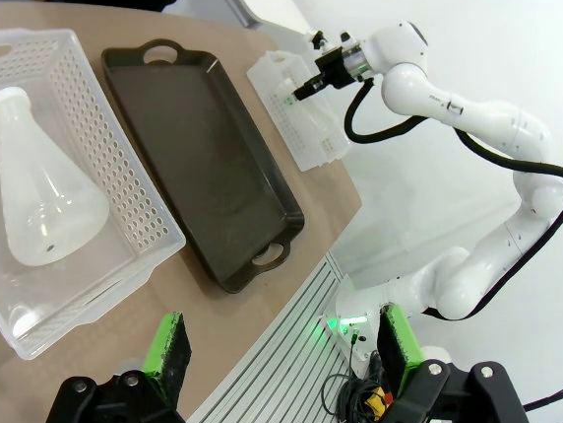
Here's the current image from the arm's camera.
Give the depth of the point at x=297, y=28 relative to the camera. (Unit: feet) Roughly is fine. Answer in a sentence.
In this image, the depth of the point at x=297, y=28 is roughly 4 feet.
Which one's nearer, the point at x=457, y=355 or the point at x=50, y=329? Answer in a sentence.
Comparing the point at x=457, y=355 and the point at x=50, y=329, the smaller distance from the camera belongs to the point at x=50, y=329.
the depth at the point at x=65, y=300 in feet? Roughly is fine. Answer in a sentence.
The point at x=65, y=300 sits 1 foot from the camera.
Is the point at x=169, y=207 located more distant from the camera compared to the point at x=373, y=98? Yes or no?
no
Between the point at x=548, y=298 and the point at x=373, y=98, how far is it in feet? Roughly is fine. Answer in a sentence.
The estimated distance from the point at x=548, y=298 to the point at x=373, y=98 is 4 feet.
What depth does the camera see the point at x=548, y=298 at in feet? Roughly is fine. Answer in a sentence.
Looking through the camera, the point at x=548, y=298 is about 4 feet away.
